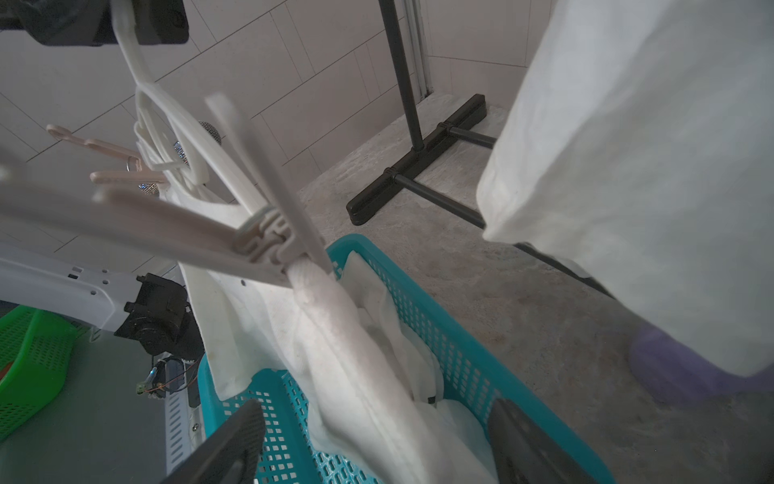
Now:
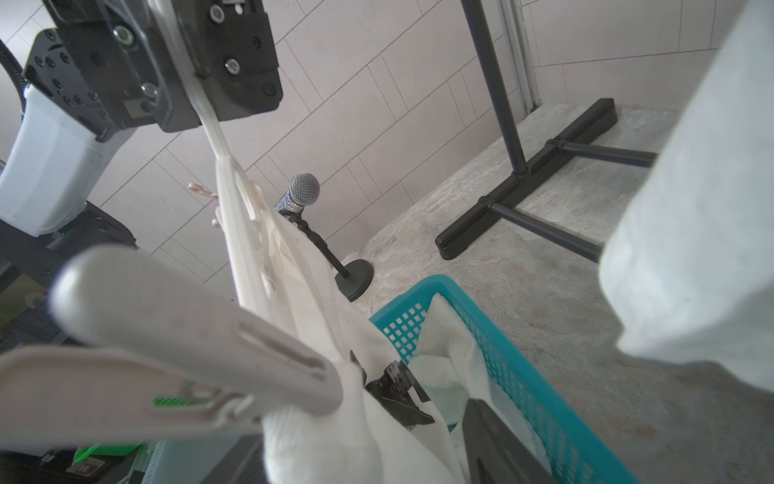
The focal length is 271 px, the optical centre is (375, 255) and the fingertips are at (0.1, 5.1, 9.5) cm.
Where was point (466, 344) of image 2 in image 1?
[379, 292]
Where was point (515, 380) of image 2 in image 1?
[419, 312]
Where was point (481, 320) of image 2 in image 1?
[392, 268]
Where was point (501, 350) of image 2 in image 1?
[408, 290]
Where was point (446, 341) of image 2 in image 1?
[360, 294]
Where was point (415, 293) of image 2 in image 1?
[333, 251]
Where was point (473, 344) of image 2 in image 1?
[384, 291]
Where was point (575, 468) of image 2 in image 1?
[468, 375]
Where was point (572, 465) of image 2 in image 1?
[465, 374]
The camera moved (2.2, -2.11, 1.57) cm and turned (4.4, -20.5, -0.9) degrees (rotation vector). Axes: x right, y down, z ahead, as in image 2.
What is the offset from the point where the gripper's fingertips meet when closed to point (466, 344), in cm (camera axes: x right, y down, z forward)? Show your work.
In image 1: (379, 292)
Lens distortion: small, but non-square pixels can throw off triangulation
Estimated depth ≈ 29.9 cm
Right of the camera ≈ 10.1 cm
Down from the camera ≈ 9.1 cm
From the fingertips = (right, down, depth) − fingertips = (10.1, 9.1, 29.9) − (0.1, 5.1, 9.5) = (10.0, 4.0, 20.4) cm
Between the fingers? no
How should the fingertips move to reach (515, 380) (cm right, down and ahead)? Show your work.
In image 1: (419, 312)
Lens distortion: small, but non-square pixels can throw off triangulation
Estimated depth ≈ 23.7 cm
Right of the camera ≈ 12.3 cm
Down from the camera ≈ 10.1 cm
From the fingertips = (right, down, depth) − fingertips = (12.3, 10.1, 23.7) − (0.1, 5.1, 9.5) = (12.2, 5.0, 14.2) cm
Between the fingers? no
